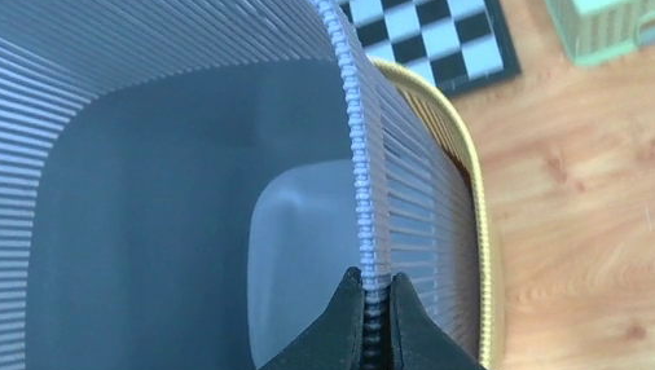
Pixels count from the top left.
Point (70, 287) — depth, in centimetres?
27.3cm or so.
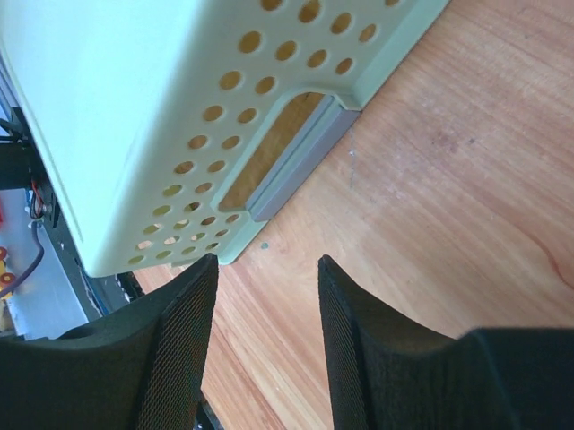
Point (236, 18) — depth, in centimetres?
10.8cm or so.
